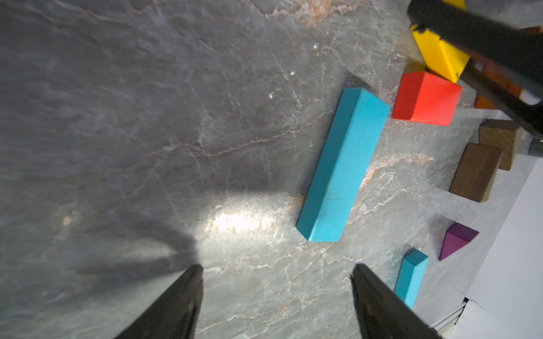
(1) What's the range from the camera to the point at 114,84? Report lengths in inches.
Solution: approximately 2.7 inches
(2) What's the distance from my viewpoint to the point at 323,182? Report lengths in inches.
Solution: approximately 4.6 inches
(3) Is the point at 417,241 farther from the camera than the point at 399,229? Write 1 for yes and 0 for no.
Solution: 1
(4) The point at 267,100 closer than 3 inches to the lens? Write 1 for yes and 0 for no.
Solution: 0
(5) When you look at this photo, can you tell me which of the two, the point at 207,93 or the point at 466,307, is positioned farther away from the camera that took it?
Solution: the point at 466,307
